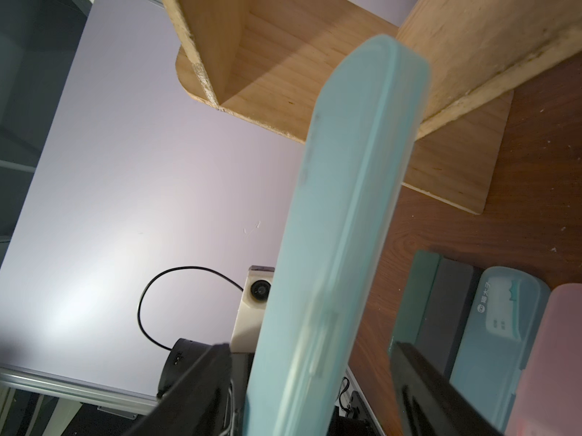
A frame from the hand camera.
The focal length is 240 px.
Query: Which way in the image, up or down, should the robot move the light teal case @ (511, 298) to put it at the pink case @ (578, 380)?
Result: down
Query: with the gripper stationary, does the pink case @ (578, 380) need to move left to line up with it?
Result: yes
Query: If the camera-carrying gripper advances 3 inches, do the fingertips travel past the point even with the light teal case @ (511, 298)?
Result: no
